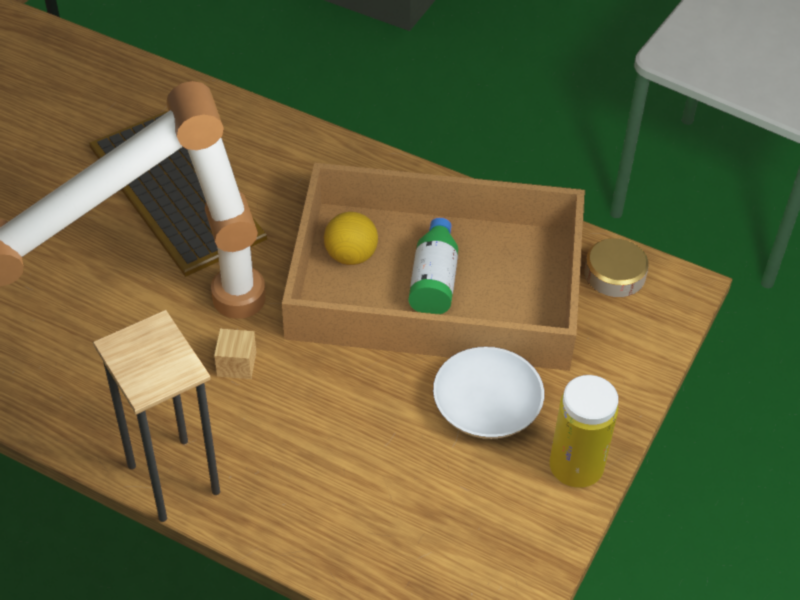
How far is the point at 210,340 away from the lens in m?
1.877

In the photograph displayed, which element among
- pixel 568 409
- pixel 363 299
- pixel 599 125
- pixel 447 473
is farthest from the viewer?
pixel 599 125

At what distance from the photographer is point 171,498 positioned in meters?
1.721

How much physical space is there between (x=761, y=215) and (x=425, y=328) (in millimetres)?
1690

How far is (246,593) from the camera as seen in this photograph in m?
2.643

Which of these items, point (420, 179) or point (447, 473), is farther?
point (420, 179)

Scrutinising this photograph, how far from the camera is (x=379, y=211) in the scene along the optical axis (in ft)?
6.658

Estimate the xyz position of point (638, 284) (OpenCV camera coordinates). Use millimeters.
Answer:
(325, -21, 1927)

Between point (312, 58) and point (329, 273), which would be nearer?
point (329, 273)

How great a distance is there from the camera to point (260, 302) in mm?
1898

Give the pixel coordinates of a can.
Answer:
[616, 267]

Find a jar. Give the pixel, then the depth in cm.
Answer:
(583,431), 164.3 cm

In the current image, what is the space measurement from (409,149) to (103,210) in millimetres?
1474

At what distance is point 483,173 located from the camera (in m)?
3.362

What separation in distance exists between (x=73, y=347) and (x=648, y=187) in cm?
182.4

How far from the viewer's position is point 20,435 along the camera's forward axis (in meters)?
1.775

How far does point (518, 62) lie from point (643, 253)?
5.780 ft

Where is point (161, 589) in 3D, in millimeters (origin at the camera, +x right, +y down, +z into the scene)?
(-447, 542, 2645)

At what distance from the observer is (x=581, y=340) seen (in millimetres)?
1890
